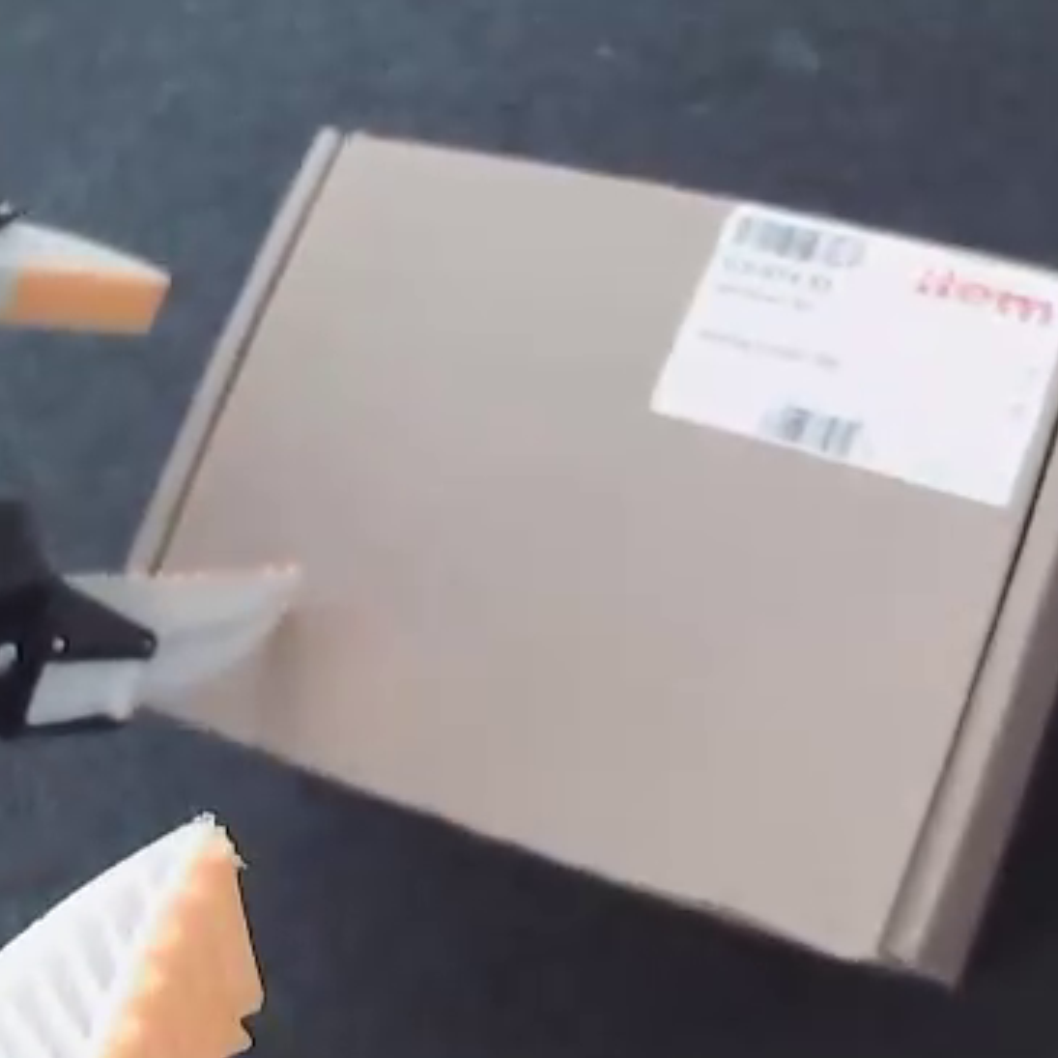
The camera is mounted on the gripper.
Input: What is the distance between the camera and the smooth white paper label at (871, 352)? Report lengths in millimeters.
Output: Around 283 mm.
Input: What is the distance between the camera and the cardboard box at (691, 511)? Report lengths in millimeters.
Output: Around 283 mm.
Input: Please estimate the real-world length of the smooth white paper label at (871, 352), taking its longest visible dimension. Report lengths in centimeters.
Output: About 6.9 cm.
